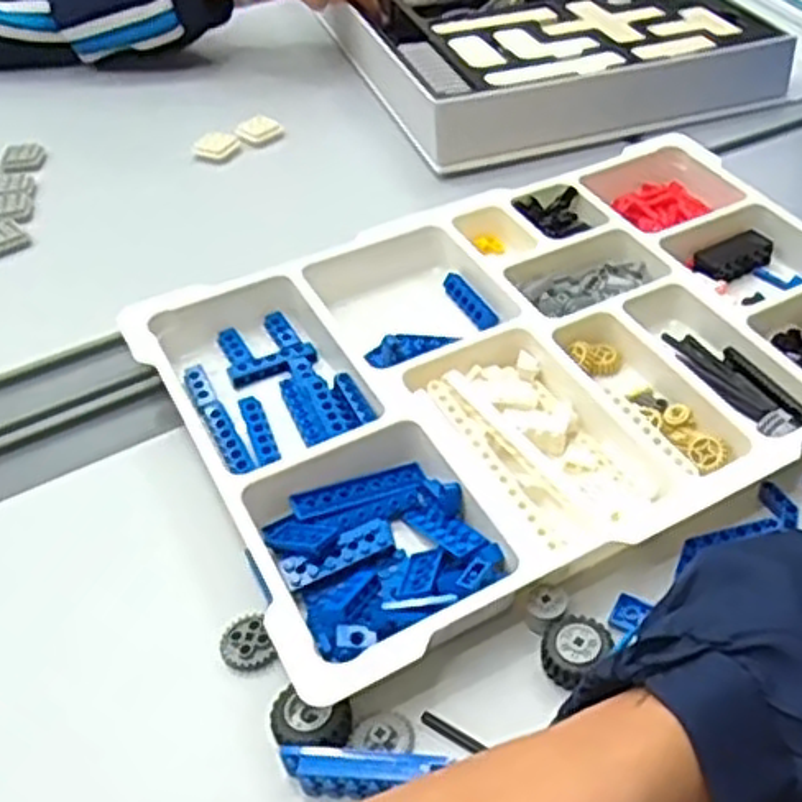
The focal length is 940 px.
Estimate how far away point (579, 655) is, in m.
0.372
